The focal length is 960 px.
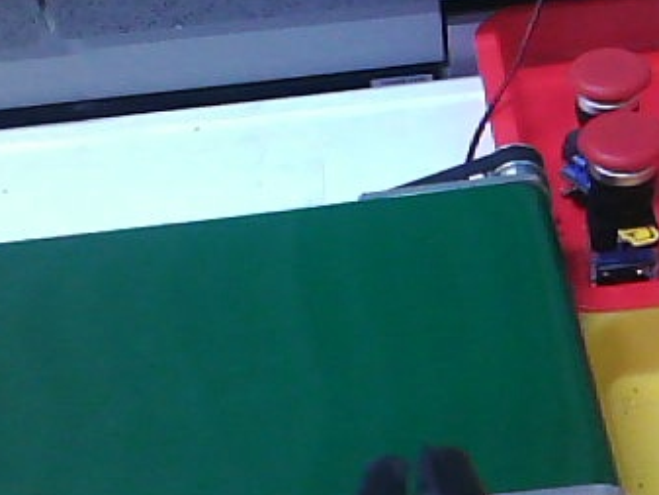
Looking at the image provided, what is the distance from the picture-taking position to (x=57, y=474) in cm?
32.4

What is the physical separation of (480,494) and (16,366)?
29.7cm

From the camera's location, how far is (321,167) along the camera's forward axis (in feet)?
1.783

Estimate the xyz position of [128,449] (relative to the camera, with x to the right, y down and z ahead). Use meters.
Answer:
(-0.067, 0.067, 0.327)

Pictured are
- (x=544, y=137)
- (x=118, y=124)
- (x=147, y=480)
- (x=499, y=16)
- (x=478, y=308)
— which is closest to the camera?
(x=147, y=480)

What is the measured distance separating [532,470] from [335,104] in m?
0.338

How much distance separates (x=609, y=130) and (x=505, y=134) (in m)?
0.091

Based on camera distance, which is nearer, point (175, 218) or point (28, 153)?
point (175, 218)

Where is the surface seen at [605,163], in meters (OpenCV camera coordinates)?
(0.113, -0.035, 0.389)

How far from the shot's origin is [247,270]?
382mm

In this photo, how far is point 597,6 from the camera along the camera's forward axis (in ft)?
1.831

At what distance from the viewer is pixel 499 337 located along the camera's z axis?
336mm

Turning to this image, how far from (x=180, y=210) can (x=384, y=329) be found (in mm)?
218

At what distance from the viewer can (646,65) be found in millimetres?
430

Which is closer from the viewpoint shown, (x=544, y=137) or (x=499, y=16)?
(x=544, y=137)

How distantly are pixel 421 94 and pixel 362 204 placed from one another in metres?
0.201

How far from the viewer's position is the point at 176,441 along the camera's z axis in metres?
0.327

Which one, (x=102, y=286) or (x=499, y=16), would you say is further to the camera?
(x=499, y=16)

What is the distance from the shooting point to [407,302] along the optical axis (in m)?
0.357

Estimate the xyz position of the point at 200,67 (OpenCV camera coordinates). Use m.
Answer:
(-0.078, -0.110, 0.602)

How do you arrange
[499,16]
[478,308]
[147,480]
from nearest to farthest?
[147,480], [478,308], [499,16]

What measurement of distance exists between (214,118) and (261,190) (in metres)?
0.083

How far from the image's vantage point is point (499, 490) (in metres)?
0.291
